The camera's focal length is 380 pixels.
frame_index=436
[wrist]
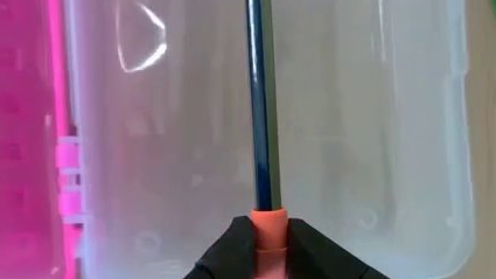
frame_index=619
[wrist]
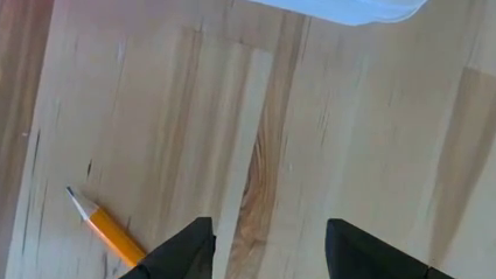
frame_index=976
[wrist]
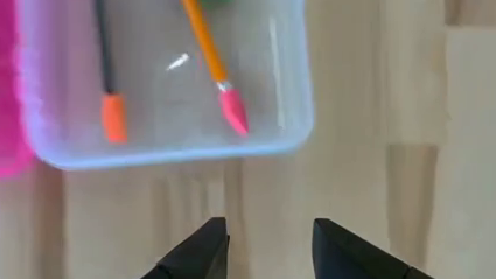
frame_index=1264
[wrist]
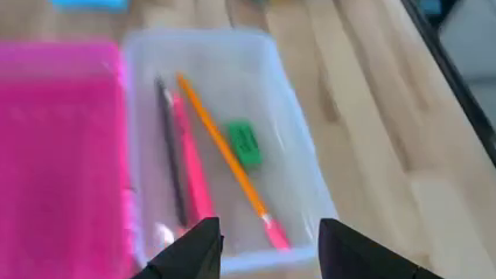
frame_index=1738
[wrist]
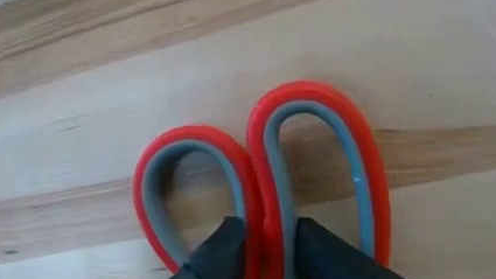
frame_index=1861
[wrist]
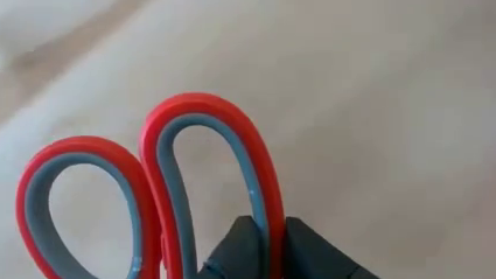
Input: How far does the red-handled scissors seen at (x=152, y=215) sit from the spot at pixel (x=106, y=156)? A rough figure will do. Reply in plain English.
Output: About 0.02 m apart.
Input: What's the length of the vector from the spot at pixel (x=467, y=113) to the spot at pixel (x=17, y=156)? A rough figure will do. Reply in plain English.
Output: 0.20 m or so.
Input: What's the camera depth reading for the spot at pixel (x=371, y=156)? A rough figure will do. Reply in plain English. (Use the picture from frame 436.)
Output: Approximately 0.17 m.
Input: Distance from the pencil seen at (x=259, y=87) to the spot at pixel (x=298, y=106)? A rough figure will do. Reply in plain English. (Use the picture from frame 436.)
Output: Around 0.06 m, point to point.
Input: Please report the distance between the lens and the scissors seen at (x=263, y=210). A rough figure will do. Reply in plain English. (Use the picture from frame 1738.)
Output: The depth is 0.10 m.
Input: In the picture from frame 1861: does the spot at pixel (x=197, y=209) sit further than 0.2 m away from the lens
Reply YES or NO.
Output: NO
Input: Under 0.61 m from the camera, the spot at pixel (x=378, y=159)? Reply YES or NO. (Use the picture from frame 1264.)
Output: YES
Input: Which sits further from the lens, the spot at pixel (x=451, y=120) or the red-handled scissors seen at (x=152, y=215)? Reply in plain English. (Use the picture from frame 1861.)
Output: The spot at pixel (x=451, y=120) is more distant.
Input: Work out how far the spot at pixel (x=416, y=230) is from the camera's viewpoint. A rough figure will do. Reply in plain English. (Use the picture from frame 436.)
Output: I'd estimate 0.17 m.
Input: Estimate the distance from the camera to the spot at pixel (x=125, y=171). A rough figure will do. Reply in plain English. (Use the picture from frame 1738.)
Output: It's about 0.12 m away.
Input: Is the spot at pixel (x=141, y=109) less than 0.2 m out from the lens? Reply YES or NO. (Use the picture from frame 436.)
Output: YES
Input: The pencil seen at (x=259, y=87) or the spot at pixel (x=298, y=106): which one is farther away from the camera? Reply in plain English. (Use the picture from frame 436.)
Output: That's the spot at pixel (x=298, y=106).
